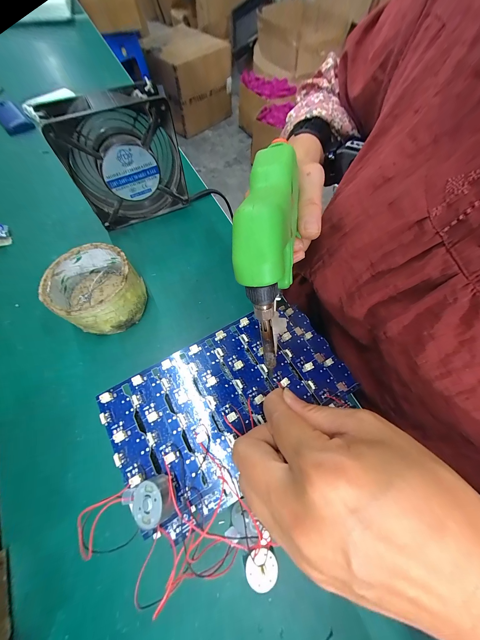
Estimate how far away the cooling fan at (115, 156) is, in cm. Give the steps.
Endpoints: (66, 90), (110, 230)
Real span ≈ 17.5 cm
Span in pixels = √((110 − 66)² + (230 − 90)²) = 147 px
Focal length ≈ 230 px
Depth = focal length × real span / span in pixels = 230 × 17.5 / 147 = 27.4 cm
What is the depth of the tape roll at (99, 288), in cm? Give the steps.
Endpoints: (37, 290), (147, 290)
Real span ≈ 11.4 cm
Span in pixels = 147 − 37 = 110 px
Depth = focal length × real span / span in pixels = 230 × 11.4 / 110 = 23.8 cm
